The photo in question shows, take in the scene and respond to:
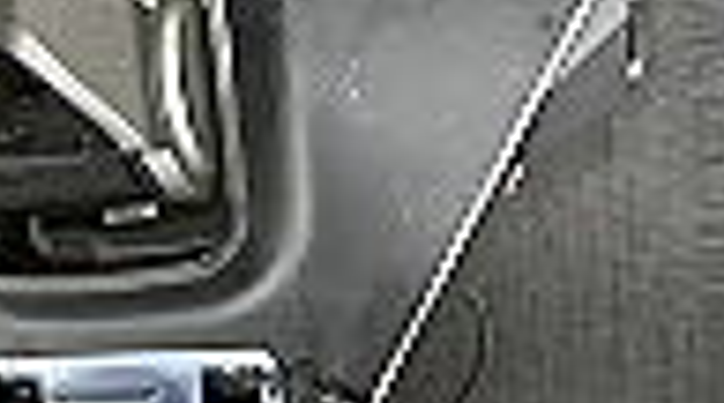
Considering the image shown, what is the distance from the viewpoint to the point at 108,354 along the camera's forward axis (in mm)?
409

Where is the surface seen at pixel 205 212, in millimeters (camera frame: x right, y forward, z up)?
(-97, 392, -7)

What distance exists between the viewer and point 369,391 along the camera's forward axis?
1.271 feet

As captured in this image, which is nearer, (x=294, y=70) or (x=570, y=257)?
(x=294, y=70)

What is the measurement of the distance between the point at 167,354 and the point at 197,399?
34mm

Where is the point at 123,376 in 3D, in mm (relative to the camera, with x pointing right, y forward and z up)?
(-156, 405, -115)

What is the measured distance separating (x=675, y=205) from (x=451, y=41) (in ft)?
1.322

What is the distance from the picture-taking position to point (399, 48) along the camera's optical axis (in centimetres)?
37.9

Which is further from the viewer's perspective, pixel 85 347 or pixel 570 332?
pixel 570 332

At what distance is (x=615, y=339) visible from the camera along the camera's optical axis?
2.259ft

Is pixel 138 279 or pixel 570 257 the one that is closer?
pixel 138 279

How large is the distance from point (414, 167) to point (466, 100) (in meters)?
0.046

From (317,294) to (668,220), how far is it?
0.430 m

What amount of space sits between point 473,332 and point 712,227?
244 millimetres

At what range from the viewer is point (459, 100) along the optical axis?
37.3 cm

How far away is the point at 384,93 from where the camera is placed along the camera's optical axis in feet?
1.252

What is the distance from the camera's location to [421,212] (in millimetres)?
378

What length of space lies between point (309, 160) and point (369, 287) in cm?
8.3

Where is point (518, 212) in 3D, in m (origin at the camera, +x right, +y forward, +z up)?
(0.157, 0.700, -0.012)

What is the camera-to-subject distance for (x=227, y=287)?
393 millimetres

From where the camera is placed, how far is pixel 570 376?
2.284 feet
